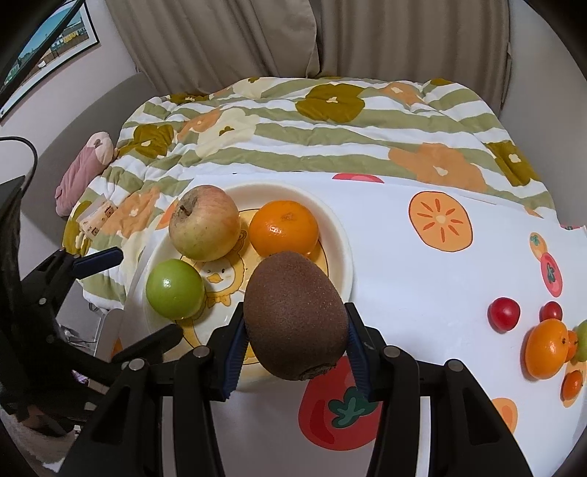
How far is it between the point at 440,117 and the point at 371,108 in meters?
0.235

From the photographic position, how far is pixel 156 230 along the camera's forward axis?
263mm

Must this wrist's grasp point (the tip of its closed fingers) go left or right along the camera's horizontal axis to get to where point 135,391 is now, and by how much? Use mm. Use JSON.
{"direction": "left", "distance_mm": 53}

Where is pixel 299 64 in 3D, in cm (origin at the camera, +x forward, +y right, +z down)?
(79.0, 2.6, -88.0)

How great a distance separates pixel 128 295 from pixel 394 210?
1.051 ft

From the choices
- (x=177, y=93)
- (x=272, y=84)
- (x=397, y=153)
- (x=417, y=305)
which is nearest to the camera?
(x=417, y=305)

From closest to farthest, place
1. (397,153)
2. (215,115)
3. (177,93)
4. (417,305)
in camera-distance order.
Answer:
(417,305) < (397,153) < (215,115) < (177,93)

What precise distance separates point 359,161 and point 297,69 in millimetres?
734

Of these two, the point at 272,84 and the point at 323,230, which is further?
the point at 272,84

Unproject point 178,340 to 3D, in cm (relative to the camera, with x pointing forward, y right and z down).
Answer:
(12.4, -7.5, 5.8)

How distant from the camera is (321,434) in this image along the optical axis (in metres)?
0.131

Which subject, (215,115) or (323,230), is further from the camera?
(215,115)

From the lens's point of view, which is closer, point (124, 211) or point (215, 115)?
point (124, 211)

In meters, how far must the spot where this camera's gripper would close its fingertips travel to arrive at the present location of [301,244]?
0.064

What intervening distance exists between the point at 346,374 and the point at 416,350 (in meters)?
0.062

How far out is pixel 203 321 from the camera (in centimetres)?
19.0

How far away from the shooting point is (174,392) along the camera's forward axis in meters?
0.053

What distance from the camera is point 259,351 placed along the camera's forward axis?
95 millimetres

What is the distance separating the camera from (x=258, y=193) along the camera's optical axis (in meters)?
0.233

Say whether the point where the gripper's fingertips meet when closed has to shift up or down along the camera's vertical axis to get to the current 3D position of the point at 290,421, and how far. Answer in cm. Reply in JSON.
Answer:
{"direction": "down", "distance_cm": 9.9}

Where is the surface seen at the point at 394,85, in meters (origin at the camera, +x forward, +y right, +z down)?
(0.718, 0.448, -0.732)

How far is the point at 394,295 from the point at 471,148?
0.627 m

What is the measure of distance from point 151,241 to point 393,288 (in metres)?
0.287

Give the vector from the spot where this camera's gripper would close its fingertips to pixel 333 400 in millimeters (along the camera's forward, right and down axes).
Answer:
(16, 30, 81)

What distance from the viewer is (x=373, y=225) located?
0.220 m

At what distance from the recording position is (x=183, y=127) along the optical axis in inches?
31.78

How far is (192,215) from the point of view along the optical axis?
0.176 meters
